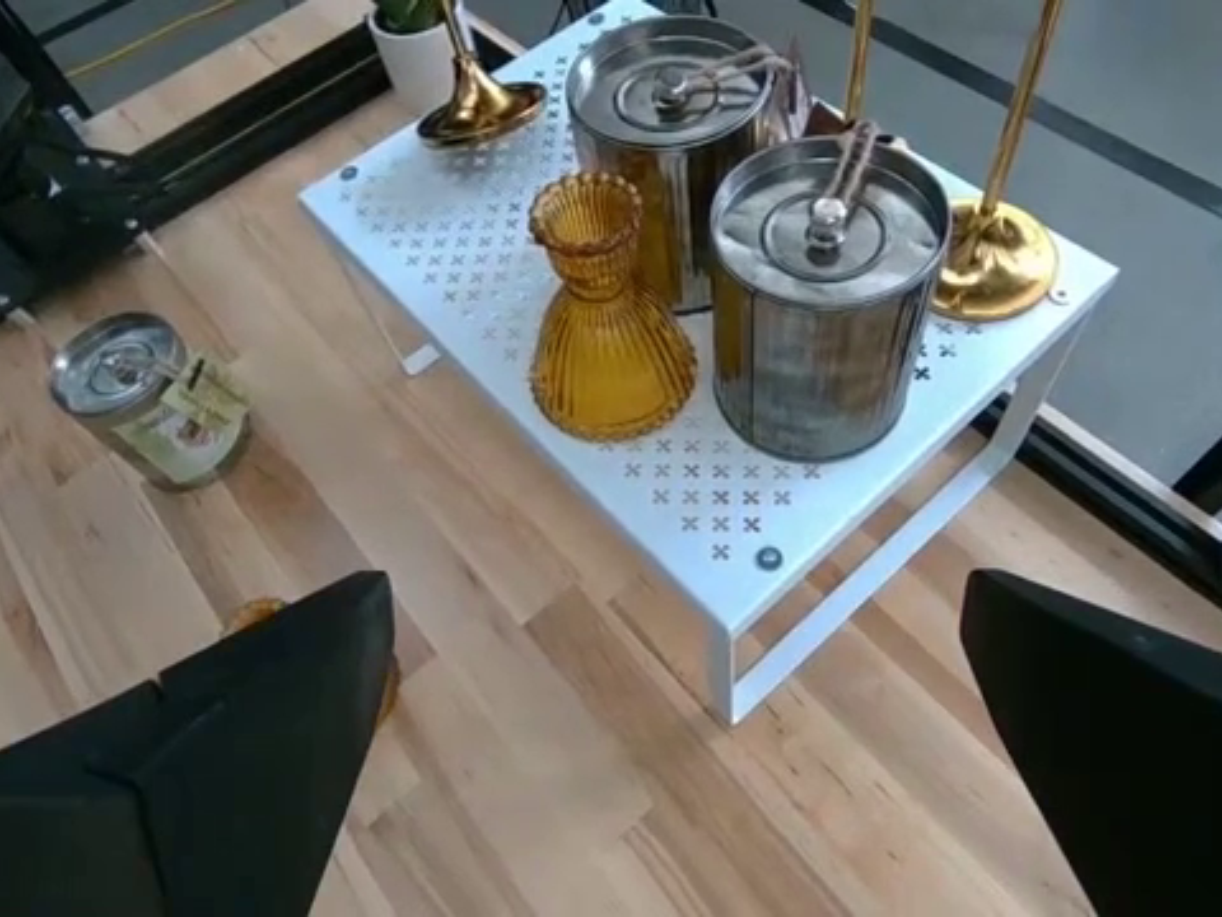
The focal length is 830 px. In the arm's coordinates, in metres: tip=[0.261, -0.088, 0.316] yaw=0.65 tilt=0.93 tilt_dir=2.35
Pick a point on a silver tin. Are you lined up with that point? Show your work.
Silver tin: at (818, 314)
Spot straight below the gripper: (754, 872)
Error right in the picture ≈ 0.036 m
Error up in the picture ≈ 0.126 m
Picture right, in the arm's axes = (cos(yaw), sin(yaw)) = (cos(0.65), sin(0.65)) = (0.796, 0.605)
Picture up, in the arm's axes = (-sin(yaw), cos(yaw)) = (-0.605, 0.796)
Move = error right × picture right + error up × picture up = 0.036 × (0.796, 0.605) + 0.126 × (-0.605, 0.796) = (-0.048, 0.122) m
Target = tip + move = (0.261, -0.088) + (-0.048, 0.122) = (0.213, 0.034) m
Distance to move = √((-0.048)² + 0.122²) = 0.131 m
Lined up (within 0.02 m)? 0.131 ≥ 0.02, so no
